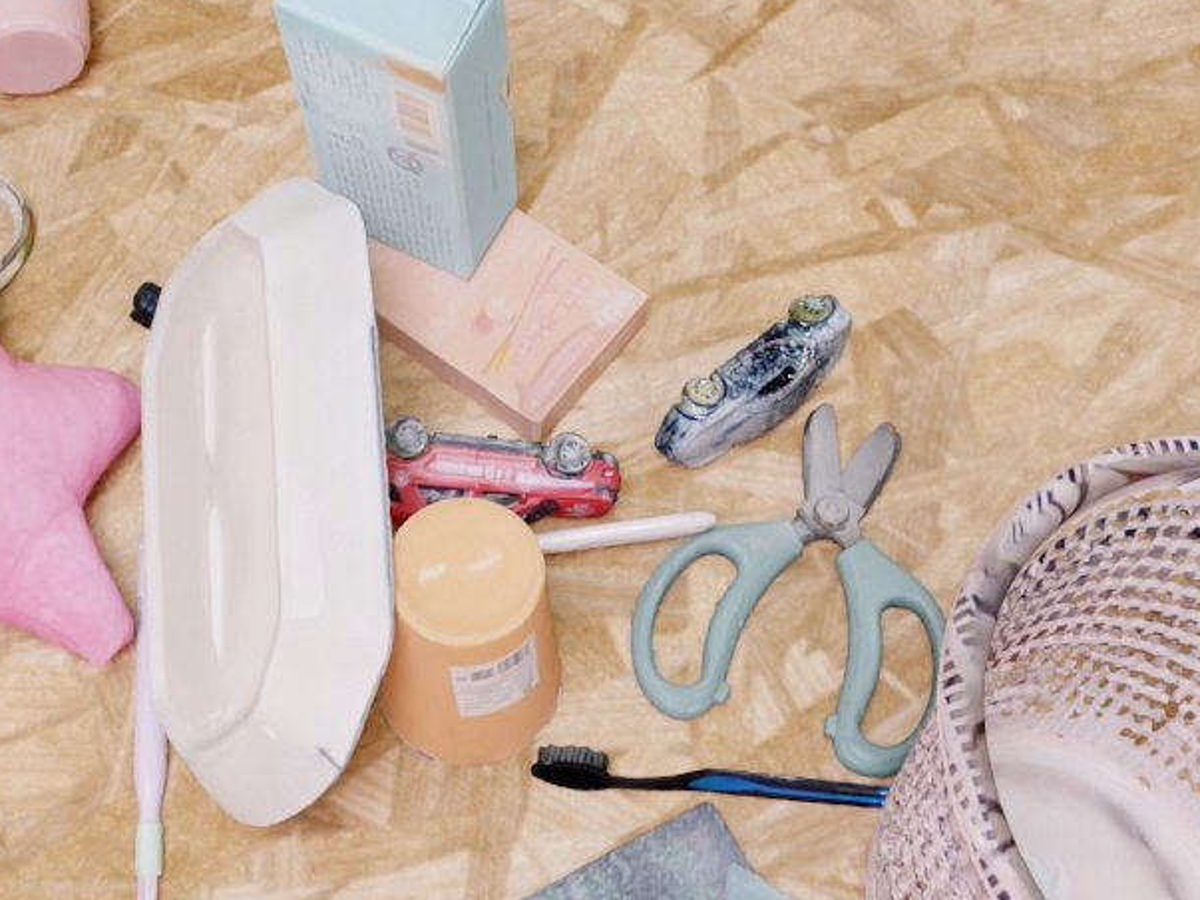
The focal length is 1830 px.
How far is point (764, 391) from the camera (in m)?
0.78
